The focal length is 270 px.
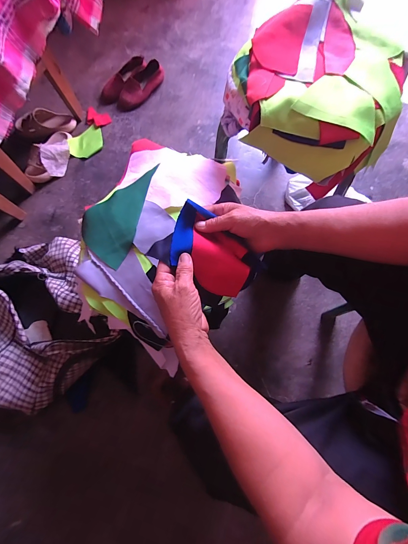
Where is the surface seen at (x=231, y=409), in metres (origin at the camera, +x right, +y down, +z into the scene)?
(0.028, 0.142, 0.281)

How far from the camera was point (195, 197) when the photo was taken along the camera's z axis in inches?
19.78

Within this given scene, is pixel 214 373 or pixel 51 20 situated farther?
pixel 51 20

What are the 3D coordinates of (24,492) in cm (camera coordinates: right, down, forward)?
(-42.2, 51.8, 64.0)

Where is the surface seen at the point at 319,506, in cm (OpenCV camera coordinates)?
(10.0, 20.3, 23.8)

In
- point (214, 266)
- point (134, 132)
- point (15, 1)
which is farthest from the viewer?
point (134, 132)

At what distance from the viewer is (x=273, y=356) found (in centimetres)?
74.4

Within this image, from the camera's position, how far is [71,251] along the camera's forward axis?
0.780m

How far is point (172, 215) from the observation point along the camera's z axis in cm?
48.1

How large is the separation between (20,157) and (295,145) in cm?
106.7

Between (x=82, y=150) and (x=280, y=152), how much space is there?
79.4 centimetres

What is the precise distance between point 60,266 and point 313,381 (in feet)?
2.513

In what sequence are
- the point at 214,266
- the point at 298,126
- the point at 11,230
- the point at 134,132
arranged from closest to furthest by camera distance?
the point at 214,266
the point at 298,126
the point at 11,230
the point at 134,132

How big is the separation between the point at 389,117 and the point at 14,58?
2.593ft

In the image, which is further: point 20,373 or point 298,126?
point 20,373

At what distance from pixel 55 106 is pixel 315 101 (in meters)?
1.011

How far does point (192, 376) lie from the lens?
0.985ft

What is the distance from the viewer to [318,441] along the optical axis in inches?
12.92

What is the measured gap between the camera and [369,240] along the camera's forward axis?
1.089ft

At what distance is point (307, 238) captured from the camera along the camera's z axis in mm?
353

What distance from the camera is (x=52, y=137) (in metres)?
0.931

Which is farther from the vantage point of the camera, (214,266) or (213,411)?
(214,266)

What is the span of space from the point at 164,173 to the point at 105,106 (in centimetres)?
72.1
